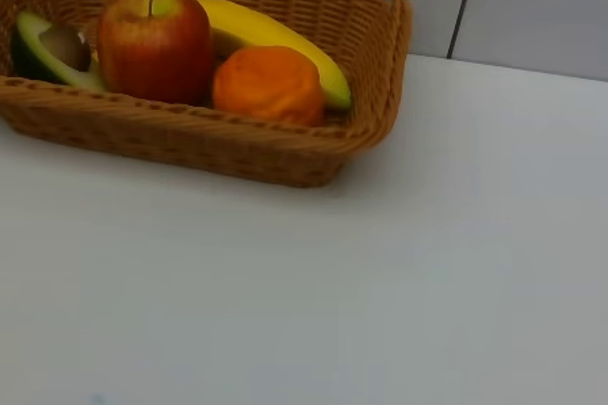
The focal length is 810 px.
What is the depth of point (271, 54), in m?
0.541
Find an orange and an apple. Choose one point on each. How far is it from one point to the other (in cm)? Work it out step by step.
Orange: pixel (266, 81), depth: about 52.6 cm
Apple: pixel (157, 57), depth: about 52.8 cm
Difference across the image: about 7.2 cm
Depth difference = 52.8 - 52.6 = 0.2 cm
Total distance = sqrt(difference across the image^2 + depth difference^2) = sqrt(7.2^2 + 0.2^2) = 7.2 cm
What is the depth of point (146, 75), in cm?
53.3
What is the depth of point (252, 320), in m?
0.480
